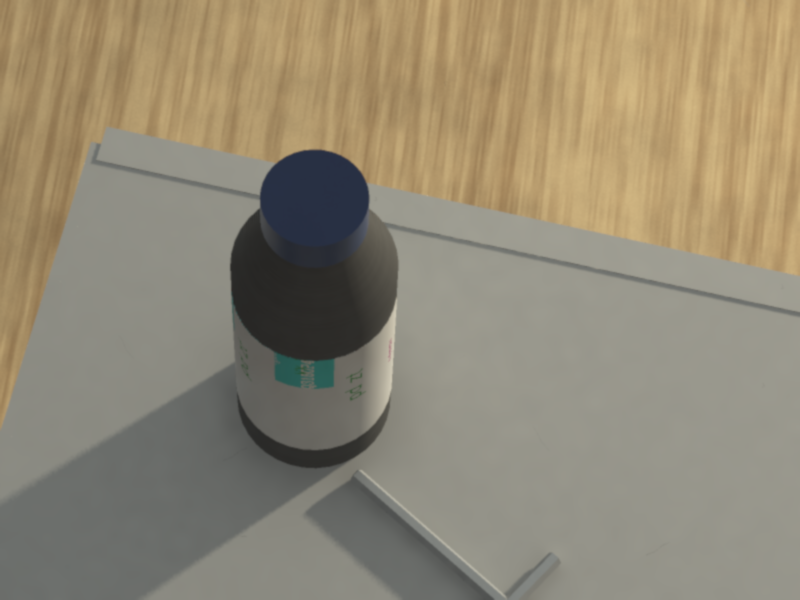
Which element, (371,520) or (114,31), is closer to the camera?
(371,520)

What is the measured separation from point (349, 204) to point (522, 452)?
5.81 inches

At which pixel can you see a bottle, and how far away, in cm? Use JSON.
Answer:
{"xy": [314, 313], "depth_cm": 82.1}

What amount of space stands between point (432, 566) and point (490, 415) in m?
0.054

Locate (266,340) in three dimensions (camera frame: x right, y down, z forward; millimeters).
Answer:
(-38, 12, 837)

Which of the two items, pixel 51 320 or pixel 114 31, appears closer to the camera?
pixel 51 320

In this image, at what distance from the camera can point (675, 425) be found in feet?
3.026

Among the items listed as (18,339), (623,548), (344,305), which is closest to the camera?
(344,305)

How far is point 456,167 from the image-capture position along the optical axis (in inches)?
60.83

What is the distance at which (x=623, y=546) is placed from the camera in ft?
2.967

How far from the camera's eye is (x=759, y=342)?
93.6cm

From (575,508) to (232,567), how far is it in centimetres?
10.8

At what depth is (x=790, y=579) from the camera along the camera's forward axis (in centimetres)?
90.1

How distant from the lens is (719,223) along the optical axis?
1535 millimetres

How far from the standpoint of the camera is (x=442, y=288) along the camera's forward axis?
941 mm

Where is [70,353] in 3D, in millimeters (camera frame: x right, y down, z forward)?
(-104, 17, 927)

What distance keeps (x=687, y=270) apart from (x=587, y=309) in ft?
0.117

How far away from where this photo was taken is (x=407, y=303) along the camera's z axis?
938mm
